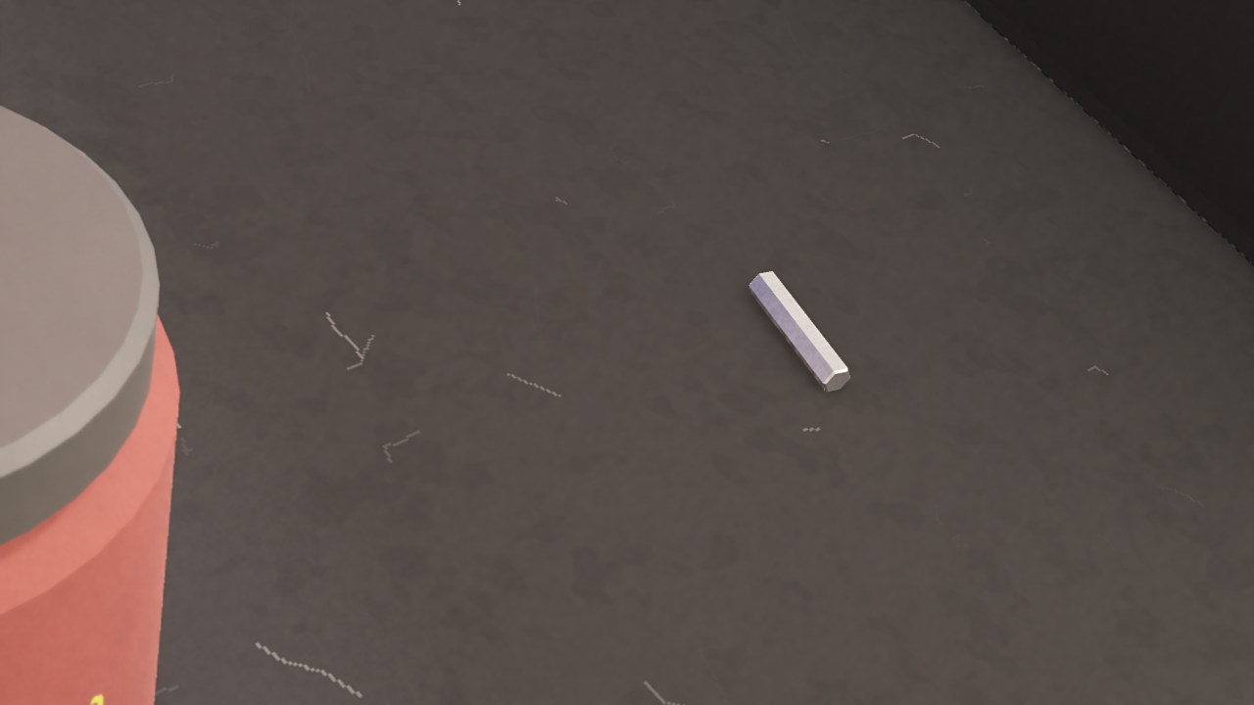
[request] Pixel (47, 234) is it farther from camera than pixel (761, 466)?
[reply] no
[request] Tell me the distance from the camera to pixel (1172, 148). I need it in cm.
[reply] The camera is 48 cm from pixel (1172, 148).
[request] Where along the depth axis is pixel (121, 410), counting from the camera, in cm?
[reply] That's 22 cm.
